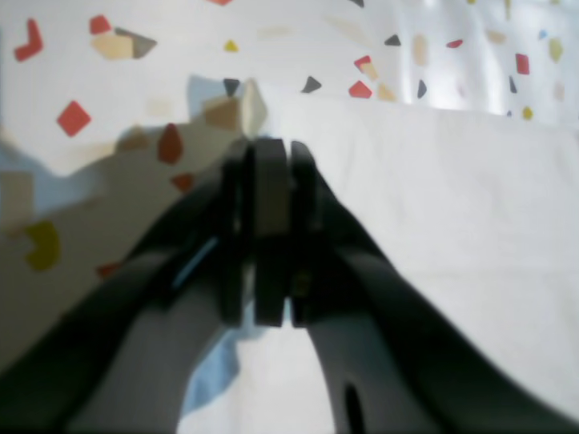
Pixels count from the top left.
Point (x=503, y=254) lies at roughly 18 centimeters from the camera.
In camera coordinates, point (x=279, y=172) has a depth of 10 centimeters.
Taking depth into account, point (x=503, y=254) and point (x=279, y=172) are 13 centimeters apart.
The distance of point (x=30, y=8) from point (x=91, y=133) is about 4 centimeters.
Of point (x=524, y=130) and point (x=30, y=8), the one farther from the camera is point (x=524, y=130).
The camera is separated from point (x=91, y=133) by 12 centimeters.
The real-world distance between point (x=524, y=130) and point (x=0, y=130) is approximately 20 centimeters.
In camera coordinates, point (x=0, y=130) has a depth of 11 centimeters.
